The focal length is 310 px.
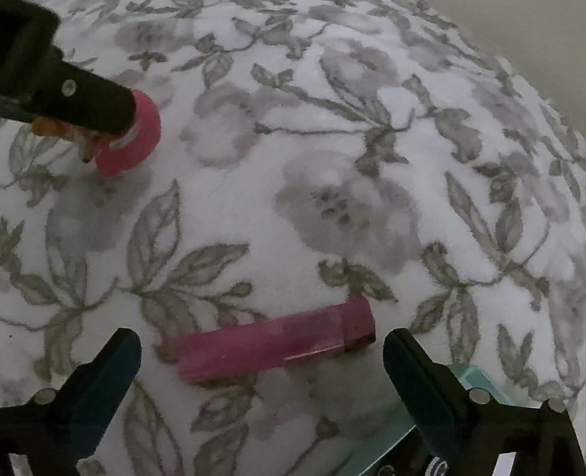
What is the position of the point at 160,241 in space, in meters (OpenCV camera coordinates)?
(-0.060, 0.001, 0.134)

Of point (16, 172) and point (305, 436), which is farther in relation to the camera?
point (16, 172)

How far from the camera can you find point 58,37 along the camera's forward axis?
7.95 inches

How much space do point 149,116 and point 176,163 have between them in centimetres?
4.1

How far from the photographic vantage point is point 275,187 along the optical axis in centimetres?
14.9

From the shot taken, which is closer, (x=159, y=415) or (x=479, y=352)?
(x=159, y=415)

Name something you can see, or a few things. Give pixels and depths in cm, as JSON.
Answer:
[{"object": "blanket", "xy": [356, 112], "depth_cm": 17.0}, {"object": "pink translucent tube", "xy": [275, 343], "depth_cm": 11.4}]

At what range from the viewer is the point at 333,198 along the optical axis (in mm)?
148

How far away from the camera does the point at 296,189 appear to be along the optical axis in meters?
0.15

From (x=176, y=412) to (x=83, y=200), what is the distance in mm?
116

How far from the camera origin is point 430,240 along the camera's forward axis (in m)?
0.14

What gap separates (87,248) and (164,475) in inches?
4.41

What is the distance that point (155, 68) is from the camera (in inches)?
7.08

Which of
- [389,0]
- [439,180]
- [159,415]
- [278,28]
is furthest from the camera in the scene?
[389,0]

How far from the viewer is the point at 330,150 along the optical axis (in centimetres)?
15.8

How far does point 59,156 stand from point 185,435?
0.17m

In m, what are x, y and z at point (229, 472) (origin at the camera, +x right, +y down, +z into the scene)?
(-0.023, 0.095, 0.099)

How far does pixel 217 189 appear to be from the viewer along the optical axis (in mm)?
146
